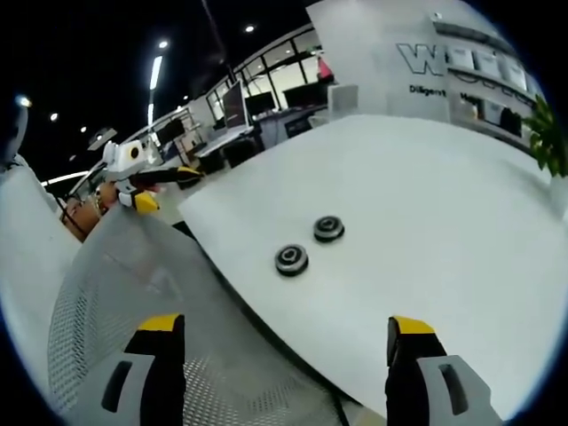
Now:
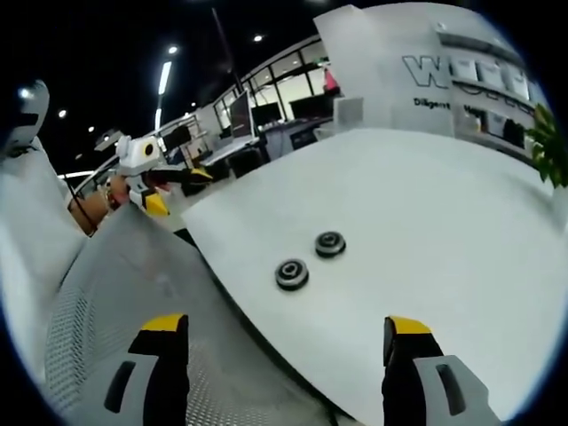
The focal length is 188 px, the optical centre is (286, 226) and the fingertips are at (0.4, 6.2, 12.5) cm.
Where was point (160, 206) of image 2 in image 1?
[150, 203]
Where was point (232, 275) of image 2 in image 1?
[230, 265]
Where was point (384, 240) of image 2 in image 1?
[382, 225]
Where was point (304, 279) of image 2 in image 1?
[304, 264]
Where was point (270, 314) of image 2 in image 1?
[270, 301]
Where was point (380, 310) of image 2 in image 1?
[379, 299]
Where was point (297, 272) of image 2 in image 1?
[297, 258]
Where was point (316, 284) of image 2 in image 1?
[315, 269]
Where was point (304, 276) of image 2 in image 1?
[304, 261]
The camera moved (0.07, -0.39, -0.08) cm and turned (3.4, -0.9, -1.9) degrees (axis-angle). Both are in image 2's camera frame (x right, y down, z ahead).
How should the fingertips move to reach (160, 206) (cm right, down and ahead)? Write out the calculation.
Match in image 1: (150, 203)
Lens distortion: too large to triangulate
Depth by eye ~ 22.9 cm
Right of the camera ~ -18.5 cm
Down from the camera ~ -2.9 cm
From the fingertips = (right, down, depth) - fingertips = (-18.5, -2.9, 22.9) - (0.4, 6.2, 12.5) = (-18.9, -9.1, 10.4) cm
Is that point where the fingertips would close? no
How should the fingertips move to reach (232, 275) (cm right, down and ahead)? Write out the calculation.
Match in image 1: (230, 265)
Lens distortion: small
With the camera's turn undone = (230, 265) rotated by (-3.4, 0.9, 1.9) degrees = (231, 275)
Disparity in x = 231 - 232 = -1 px, too small to triangulate
Depth by eye ~ 27.9 cm
Right of the camera ~ -8.5 cm
Down from the camera ~ 7.8 cm
From the fingertips = (right, down, depth) - fingertips = (-8.5, 7.8, 27.9) - (0.4, 6.2, 12.5) = (-8.9, 1.6, 15.4) cm
Is that point where the fingertips would close? no
